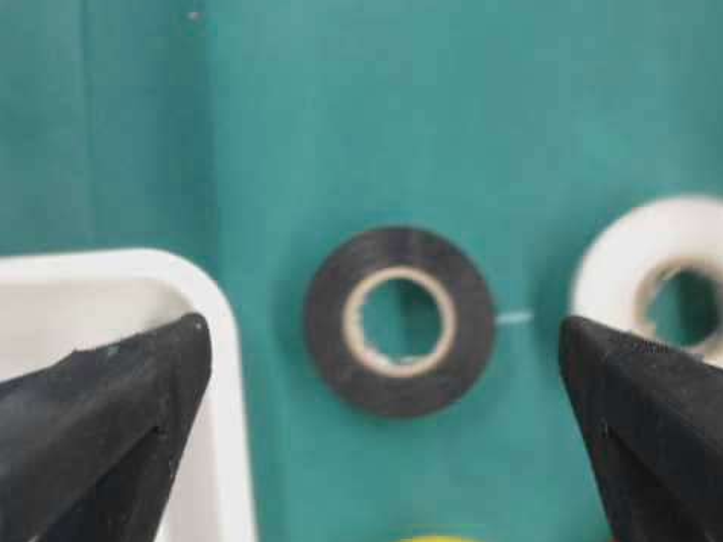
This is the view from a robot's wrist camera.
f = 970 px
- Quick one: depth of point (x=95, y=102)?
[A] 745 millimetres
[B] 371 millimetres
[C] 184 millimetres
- [B]
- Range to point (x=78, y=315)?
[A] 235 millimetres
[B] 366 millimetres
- [B]
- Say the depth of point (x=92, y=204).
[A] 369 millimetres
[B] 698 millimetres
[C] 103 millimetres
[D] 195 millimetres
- [A]
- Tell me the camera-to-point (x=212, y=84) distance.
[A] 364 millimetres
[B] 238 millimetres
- [A]
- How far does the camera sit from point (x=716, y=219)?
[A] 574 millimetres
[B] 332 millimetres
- [B]
